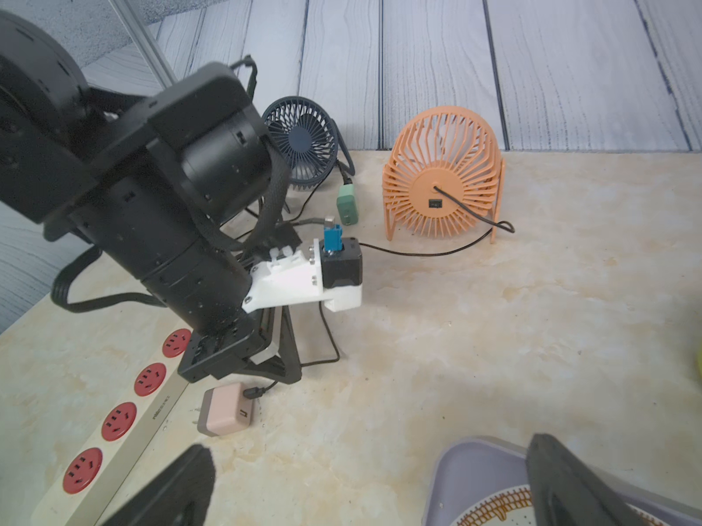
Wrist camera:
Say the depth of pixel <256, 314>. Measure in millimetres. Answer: ~208 mm.
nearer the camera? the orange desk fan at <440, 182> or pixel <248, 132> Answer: Pixel <248, 132>.
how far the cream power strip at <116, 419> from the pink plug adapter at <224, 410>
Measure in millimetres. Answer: ~117 mm.
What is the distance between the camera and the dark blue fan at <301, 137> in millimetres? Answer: ~485 mm.
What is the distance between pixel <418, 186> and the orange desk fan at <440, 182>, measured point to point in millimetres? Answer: ~24 mm.
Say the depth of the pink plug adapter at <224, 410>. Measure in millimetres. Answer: ~291 mm.
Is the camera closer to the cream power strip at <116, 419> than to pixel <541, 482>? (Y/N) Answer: N.
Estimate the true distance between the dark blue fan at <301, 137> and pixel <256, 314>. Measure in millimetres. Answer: ~355 mm.
